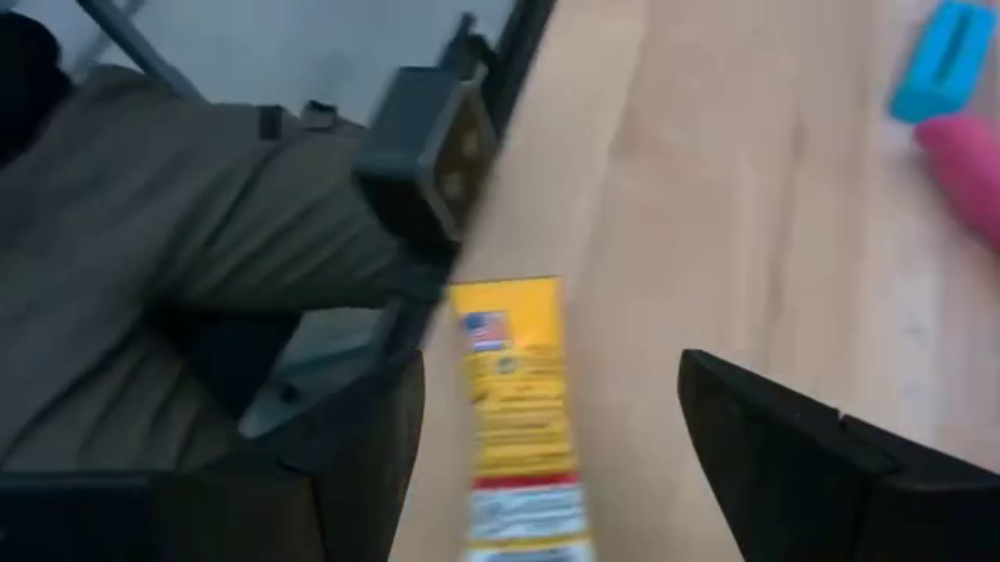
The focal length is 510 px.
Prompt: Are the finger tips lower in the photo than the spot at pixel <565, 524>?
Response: no

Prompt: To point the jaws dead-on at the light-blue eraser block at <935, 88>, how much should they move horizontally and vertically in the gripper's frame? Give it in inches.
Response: 5.7 in right, then 2.3 in up

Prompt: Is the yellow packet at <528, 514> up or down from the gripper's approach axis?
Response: down

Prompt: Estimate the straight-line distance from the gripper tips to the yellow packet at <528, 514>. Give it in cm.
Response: 5.7 cm

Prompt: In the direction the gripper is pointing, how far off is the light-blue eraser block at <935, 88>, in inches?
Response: 3.9 in

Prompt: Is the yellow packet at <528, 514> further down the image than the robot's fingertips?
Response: yes

